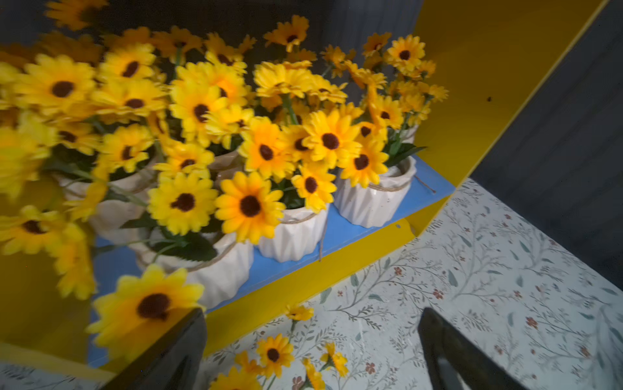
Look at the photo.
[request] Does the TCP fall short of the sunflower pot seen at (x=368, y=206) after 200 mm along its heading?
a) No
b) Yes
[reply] a
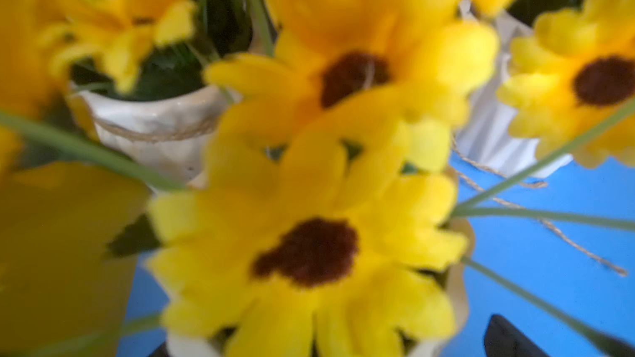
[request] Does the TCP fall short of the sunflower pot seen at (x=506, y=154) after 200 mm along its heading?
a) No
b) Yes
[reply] a
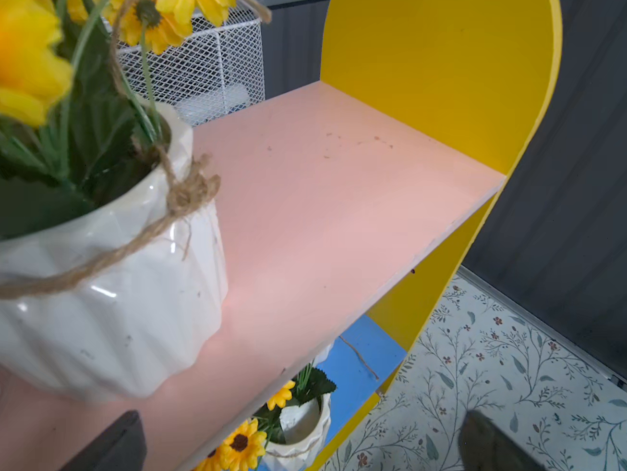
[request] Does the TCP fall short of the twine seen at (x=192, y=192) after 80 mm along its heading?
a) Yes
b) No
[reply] b
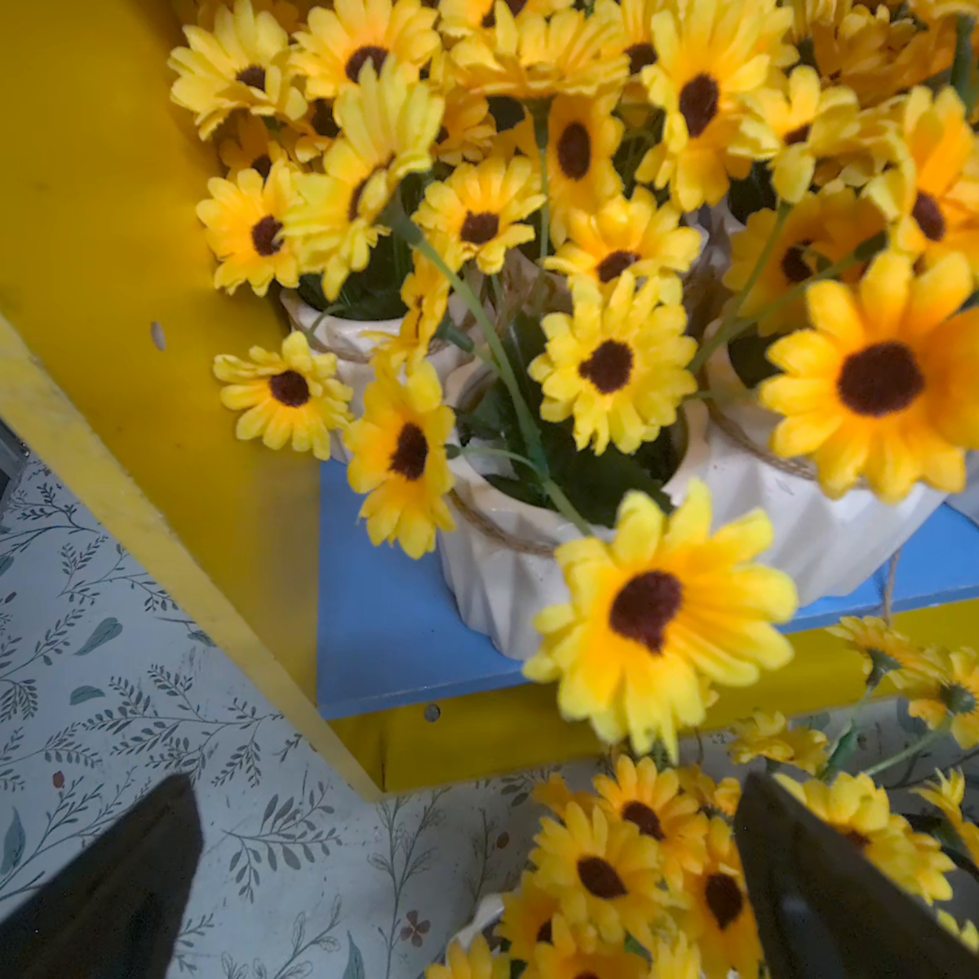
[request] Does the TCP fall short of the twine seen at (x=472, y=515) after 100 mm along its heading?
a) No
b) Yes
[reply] a
